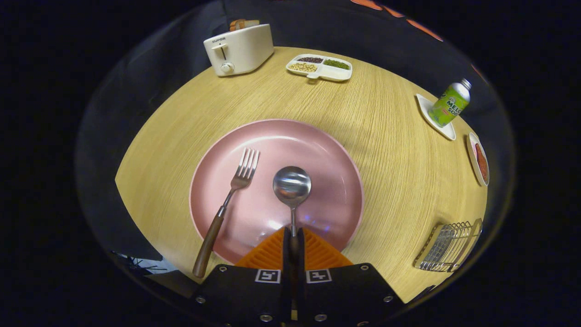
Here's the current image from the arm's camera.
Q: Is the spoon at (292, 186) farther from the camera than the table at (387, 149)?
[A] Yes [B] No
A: B
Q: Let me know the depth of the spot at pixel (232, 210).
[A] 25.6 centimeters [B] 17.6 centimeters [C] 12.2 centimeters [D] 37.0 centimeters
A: B
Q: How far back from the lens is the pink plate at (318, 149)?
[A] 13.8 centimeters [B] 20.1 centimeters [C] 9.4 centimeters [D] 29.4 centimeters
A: B
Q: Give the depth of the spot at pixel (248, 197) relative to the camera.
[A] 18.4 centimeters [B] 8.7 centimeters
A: A
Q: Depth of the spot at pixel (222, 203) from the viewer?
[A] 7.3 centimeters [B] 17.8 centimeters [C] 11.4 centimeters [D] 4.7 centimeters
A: B
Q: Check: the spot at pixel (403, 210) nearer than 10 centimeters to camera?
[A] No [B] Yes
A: A
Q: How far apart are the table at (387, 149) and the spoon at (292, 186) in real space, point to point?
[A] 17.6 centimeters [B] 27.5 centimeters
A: A
